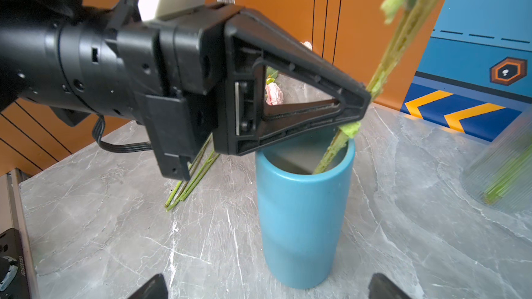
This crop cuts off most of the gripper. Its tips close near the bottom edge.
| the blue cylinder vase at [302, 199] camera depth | 138 millimeters. |
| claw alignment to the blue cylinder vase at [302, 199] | Right by 25 millimeters and up by 6 millimeters. |
